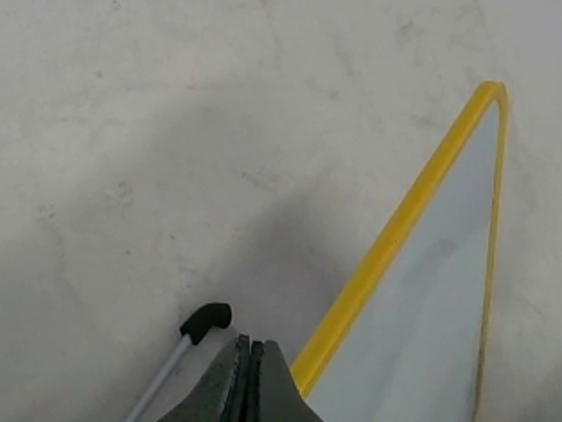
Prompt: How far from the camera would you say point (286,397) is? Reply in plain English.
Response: From the viewpoint of this photo, point (286,397) is 10.5 cm away.

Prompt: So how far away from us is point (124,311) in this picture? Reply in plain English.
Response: Point (124,311) lies at roughly 29.3 cm from the camera.

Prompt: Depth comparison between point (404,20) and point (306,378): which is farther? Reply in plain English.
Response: Out of point (404,20) and point (306,378), the one further from the camera is point (404,20).

